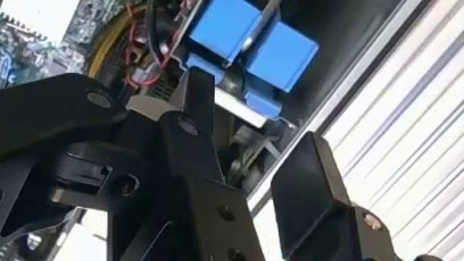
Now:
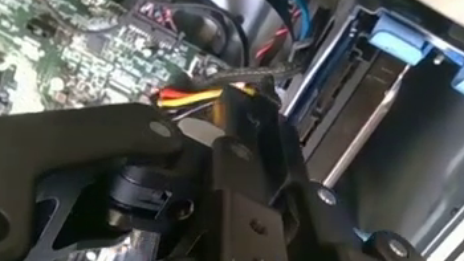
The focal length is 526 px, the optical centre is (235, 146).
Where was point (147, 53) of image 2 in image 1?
out of view
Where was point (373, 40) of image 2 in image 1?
out of view
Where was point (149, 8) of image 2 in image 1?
out of view
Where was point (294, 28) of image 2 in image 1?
out of view
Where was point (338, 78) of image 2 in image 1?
out of view
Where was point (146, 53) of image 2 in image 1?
out of view
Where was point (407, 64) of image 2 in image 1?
out of view
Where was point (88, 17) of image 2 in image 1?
out of view
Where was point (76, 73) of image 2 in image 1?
out of view
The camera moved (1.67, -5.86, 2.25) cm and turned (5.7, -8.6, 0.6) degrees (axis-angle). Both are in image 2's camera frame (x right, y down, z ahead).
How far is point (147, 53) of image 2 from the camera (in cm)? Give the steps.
In image 1: out of view, so can't triangulate
Depth by eye ≈ 31.4 cm
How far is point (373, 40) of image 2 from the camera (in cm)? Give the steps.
In image 1: out of view, so can't triangulate
Depth by eye ≈ 16.2 cm
